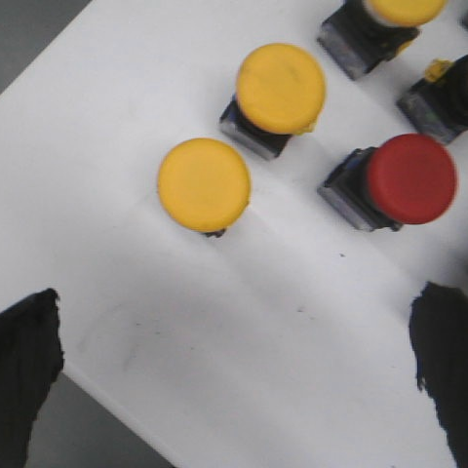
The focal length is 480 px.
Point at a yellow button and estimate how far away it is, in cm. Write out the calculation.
Location: (280, 87)
Endpoints: (280, 44), (280, 134)
Size in pixels = 134 − 44 = 90 px
Actual size ≈ 3.7 cm
Distance from the camera = focal length × actual size ÷ size in pixels = 480 × 3.7 ÷ 90 = 19.7 cm
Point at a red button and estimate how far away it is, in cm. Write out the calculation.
Location: (409, 173)
Endpoints: (367, 178), (456, 178)
Size in pixels = 456 − 367 = 89 px
Actual size ≈ 3.7 cm
Distance from the camera = focal length × actual size ÷ size in pixels = 480 × 3.7 ÷ 89 = 20.0 cm
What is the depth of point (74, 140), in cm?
25.9
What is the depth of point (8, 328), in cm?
8.0
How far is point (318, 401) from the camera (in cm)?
26.2
